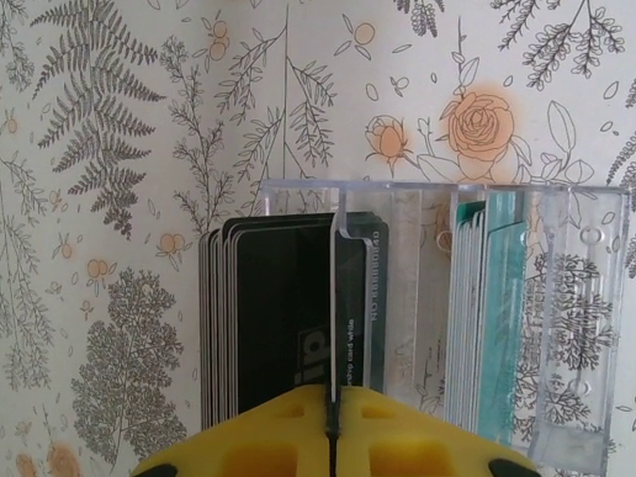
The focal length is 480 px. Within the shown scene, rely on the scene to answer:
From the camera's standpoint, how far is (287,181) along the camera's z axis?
231 millimetres

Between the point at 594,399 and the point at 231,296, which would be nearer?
the point at 231,296

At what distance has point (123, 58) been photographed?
26.5cm

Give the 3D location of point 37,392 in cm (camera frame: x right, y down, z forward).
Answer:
(-18.9, 10.4, 32.4)

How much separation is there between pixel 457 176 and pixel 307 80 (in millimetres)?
83

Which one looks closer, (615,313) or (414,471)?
(414,471)

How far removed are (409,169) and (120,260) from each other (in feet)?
0.580

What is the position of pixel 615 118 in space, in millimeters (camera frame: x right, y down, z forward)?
(111, -45, 177)

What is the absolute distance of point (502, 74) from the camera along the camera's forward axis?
0.190m

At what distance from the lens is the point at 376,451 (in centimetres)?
7.0

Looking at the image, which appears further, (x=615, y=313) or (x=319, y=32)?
(x=319, y=32)

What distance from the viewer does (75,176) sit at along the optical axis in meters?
0.289

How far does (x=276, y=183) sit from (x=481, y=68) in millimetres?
105

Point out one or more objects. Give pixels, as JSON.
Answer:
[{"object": "clear plastic box", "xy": [565, 307]}]

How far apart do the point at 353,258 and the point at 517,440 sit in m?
0.129

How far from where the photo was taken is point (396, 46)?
20.6 centimetres

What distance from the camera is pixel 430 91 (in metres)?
0.202

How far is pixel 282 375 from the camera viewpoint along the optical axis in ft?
0.400
